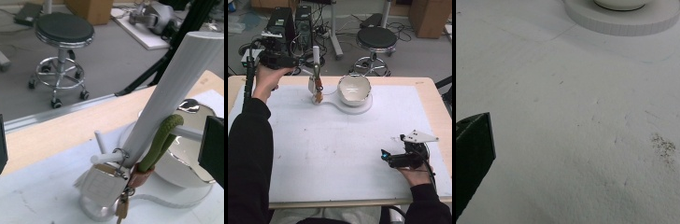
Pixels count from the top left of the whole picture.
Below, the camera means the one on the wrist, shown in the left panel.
Out of the post near column 171, row 98 and the brown tag near column 140, row 177, which one is the farther away?
The brown tag.
how far away is the point at column 43, row 136 from the camera in this shot
Roughly is fine. Don't use digits.
Fourteen inches.
From where this photo was taken, how far away is the point at column 0, row 138? Roughly is fine. Don't use digits.
Three inches.
Depth of the point at column 195, row 58 from the viewer? Roughly is fine. Don't use digits.
Five inches.
Tell me the distance between the brown tag near column 140, row 177 and the post near column 171, row 98. Roughly is fine. Don't use digits.
Three inches.
What depth does the camera see the square white key fob near column 99, row 181 at? Roughly is fine. Don't use digits.
Eight inches.
